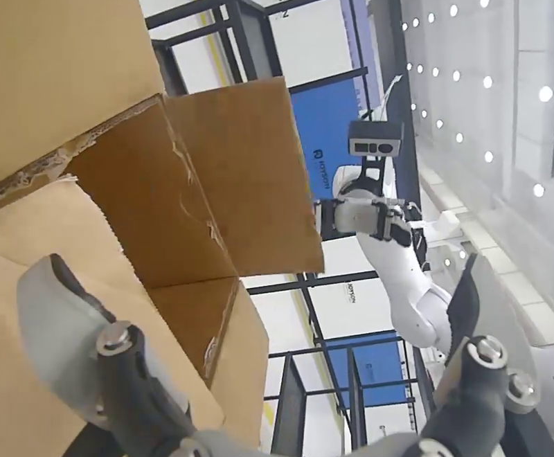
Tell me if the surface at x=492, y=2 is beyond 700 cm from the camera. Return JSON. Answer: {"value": false}
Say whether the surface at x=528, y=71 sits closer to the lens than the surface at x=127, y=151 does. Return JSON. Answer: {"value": false}
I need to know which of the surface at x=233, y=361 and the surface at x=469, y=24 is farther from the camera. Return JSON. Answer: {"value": "surface at x=469, y=24"}
